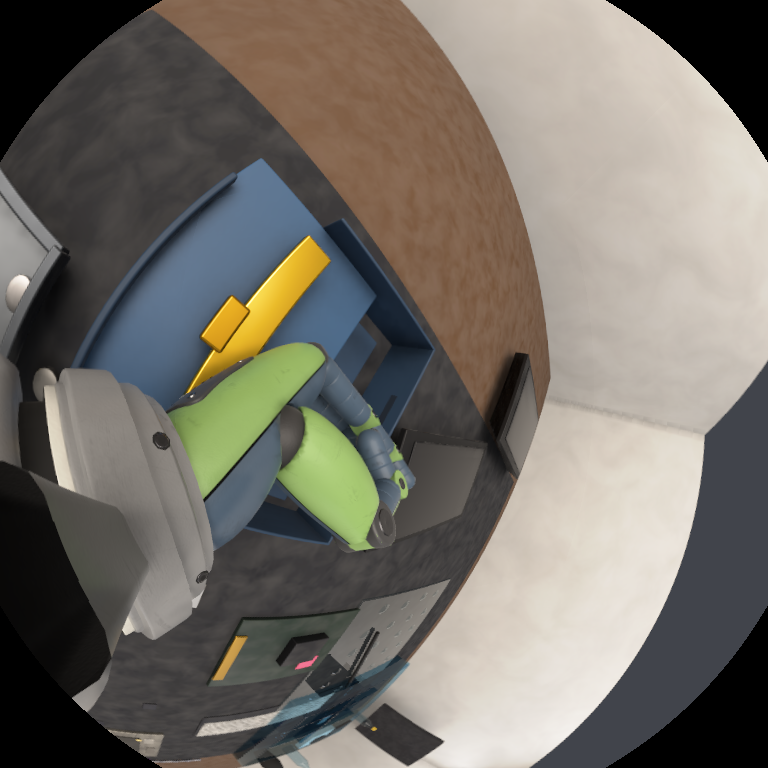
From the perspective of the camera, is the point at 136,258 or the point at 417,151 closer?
the point at 136,258

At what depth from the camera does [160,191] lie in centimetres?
12.2

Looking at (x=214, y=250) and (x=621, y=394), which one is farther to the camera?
(x=621, y=394)

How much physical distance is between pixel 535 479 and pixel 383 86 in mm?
2208

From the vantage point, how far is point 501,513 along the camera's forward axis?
3.922ft

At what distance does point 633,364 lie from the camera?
1090 millimetres

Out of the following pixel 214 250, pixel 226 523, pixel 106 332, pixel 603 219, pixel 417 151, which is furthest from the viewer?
pixel 603 219

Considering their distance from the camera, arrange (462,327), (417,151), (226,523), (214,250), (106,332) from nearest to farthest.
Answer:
(226,523), (106,332), (214,250), (417,151), (462,327)

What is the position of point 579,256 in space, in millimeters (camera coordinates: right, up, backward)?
(848, 553, -848)

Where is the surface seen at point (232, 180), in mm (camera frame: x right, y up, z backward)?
(-93, 125, -111)

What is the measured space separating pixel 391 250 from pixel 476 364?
1.133ft

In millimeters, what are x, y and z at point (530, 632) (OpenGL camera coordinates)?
(999, -1695, -1052)

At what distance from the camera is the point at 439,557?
66.2 cm

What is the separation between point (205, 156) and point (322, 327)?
0.204m

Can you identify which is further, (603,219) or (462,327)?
(603,219)

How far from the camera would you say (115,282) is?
4.71 inches

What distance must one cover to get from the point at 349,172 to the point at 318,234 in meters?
0.170

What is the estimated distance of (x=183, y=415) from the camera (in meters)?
0.054

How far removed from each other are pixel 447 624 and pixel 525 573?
697 millimetres

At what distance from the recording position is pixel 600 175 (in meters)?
0.499

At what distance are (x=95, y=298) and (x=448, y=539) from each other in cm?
86.6

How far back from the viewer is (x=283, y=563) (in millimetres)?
279

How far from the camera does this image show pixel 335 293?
201mm
